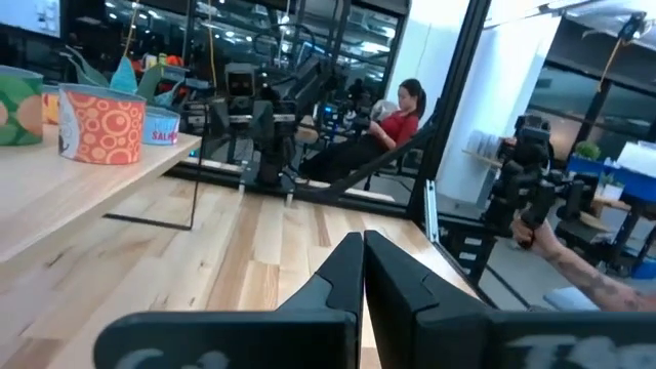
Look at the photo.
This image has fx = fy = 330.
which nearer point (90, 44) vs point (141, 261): point (141, 261)
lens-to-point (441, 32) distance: 350 cm
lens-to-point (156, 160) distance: 33 cm
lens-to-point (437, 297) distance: 6 cm
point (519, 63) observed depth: 345 cm
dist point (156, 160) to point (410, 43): 369 cm
